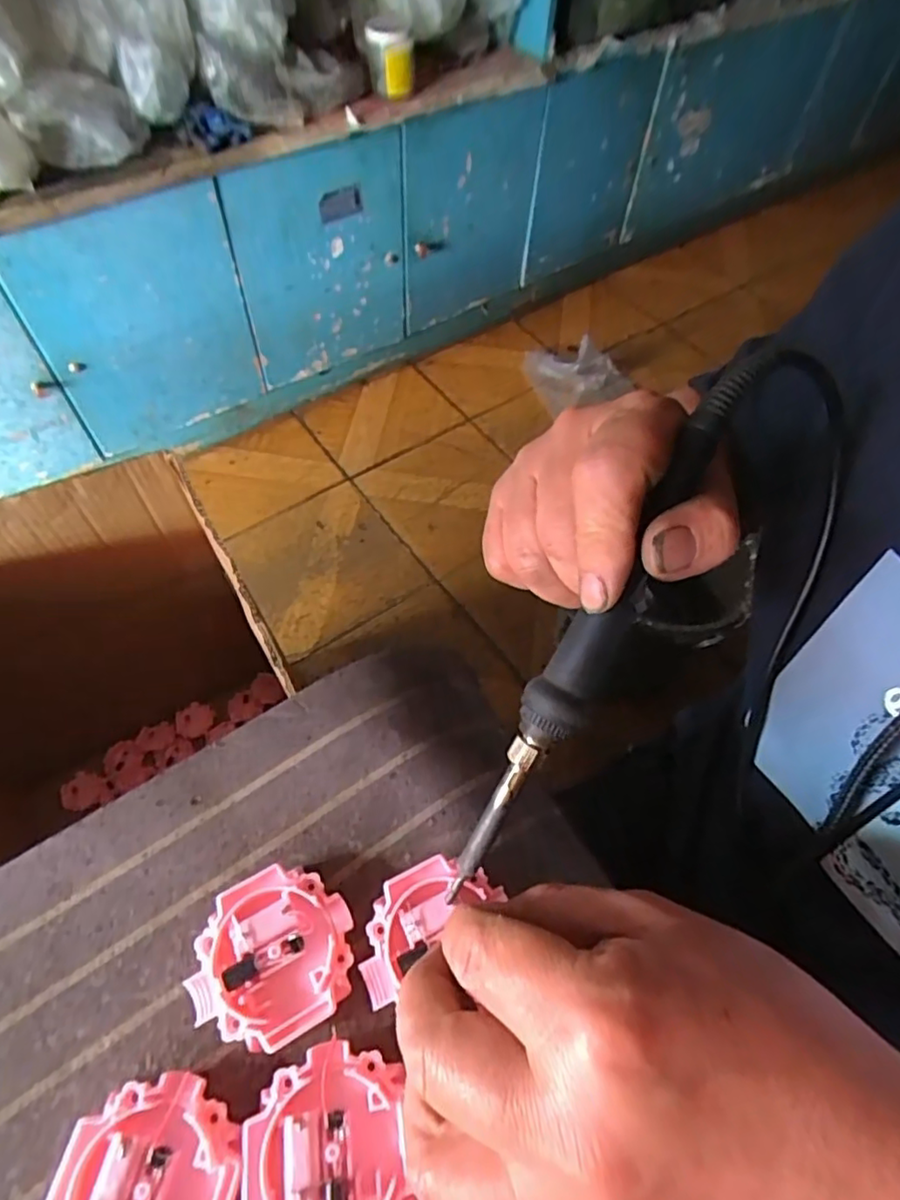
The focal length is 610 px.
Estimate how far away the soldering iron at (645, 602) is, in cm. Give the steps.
Edge pixels: (782, 352), (446, 909)
Real span across the view ≈ 22.3 cm
Span in the image = √((782 - 446)² + (909 - 352)²) = 650 px
Depth = focal length × real span / span in the image = 610 × 22.3 / 650 = 20.9 cm
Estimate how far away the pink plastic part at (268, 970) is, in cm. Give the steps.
Edge pixels: (271, 865), (270, 1054)
Real span across the view ≈ 6.6 cm
Span in the image = √((271 - 270)² + (1054 - 865)²) = 189 px
Depth = focal length × real span / span in the image = 610 × 6.6 / 189 = 21.3 cm
